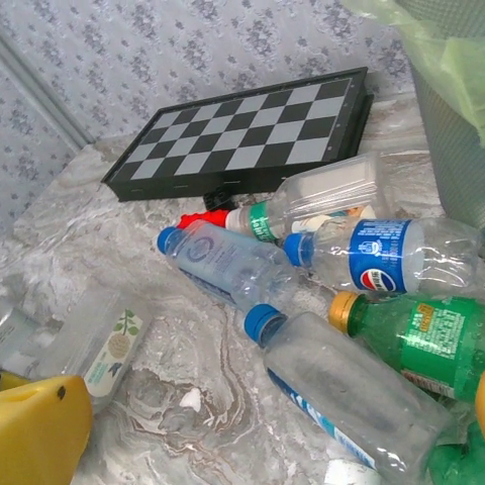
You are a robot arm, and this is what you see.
1. If you compare how far the blue-labelled bottle at pixel column 362, row 401 and the yellow cap at pixel column 344, row 300 are from the gripper's fingertips, which one is closer?
A: the blue-labelled bottle
B: the yellow cap
A
2. Of the two objects the green bottle at pixel column 441, row 343 and the blue label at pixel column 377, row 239, which is at the greater distance from the gripper's fingertips?
A: the blue label
B: the green bottle
A
